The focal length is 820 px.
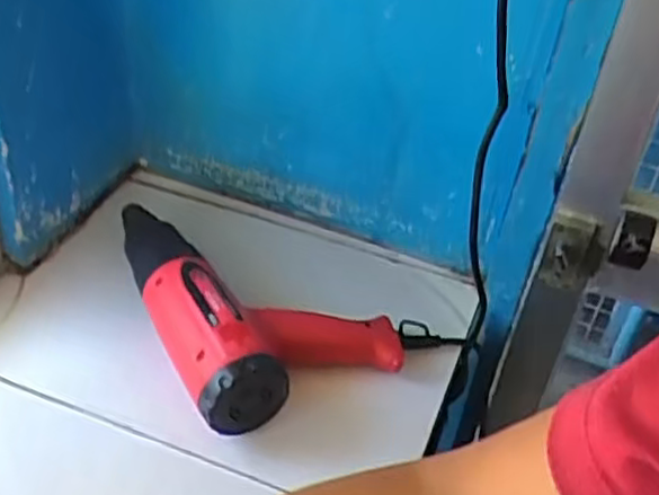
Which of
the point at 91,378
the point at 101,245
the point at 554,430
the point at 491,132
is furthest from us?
the point at 101,245

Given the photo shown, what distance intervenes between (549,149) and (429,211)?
0.149 meters

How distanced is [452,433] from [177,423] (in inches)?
14.57

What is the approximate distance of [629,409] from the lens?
0.842 ft

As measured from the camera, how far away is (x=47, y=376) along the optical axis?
2.228 ft

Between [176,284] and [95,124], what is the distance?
230mm

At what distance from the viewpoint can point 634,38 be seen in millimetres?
576

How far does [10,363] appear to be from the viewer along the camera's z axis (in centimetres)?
69.8

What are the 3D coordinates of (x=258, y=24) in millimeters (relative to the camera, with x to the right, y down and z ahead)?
(-65, -205, 760)

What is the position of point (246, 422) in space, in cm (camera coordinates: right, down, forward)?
(-6.4, 13.4, 63.0)

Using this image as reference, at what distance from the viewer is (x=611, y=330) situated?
5.672ft

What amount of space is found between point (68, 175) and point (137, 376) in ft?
0.769

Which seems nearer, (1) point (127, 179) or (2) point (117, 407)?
(2) point (117, 407)

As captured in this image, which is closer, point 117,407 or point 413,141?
point 117,407

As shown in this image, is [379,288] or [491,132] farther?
[379,288]

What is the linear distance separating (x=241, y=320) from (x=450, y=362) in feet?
0.634

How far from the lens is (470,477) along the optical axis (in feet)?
1.001

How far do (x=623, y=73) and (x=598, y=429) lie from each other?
0.396m

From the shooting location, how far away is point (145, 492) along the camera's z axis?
24.35 inches

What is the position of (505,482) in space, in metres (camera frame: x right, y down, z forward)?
(0.063, 0.084, 0.294)

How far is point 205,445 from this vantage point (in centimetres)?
63.9

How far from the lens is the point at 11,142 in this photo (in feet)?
2.341

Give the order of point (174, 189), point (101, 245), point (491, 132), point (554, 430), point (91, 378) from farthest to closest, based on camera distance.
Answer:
point (174, 189) → point (101, 245) → point (91, 378) → point (491, 132) → point (554, 430)
